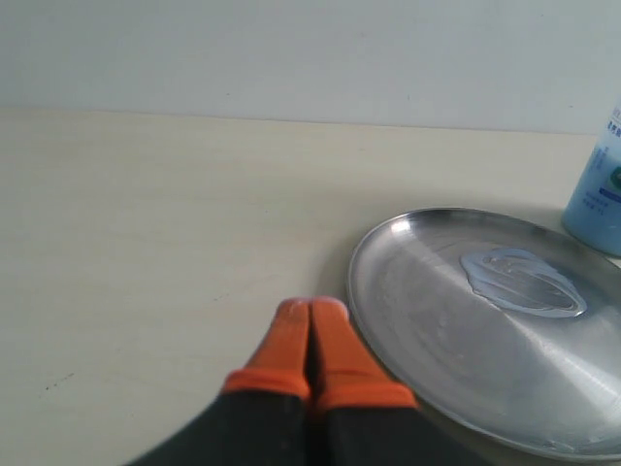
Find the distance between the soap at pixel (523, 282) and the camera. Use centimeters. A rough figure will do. 42 centimeters.
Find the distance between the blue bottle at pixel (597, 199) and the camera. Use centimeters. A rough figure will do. 46 centimeters.
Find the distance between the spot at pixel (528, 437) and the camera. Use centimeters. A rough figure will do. 30 centimeters.
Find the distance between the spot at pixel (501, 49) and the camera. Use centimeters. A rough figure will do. 65 centimeters.
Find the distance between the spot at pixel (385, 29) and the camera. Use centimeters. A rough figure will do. 61 centimeters.
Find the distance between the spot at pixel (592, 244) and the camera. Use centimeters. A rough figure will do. 48 centimeters.
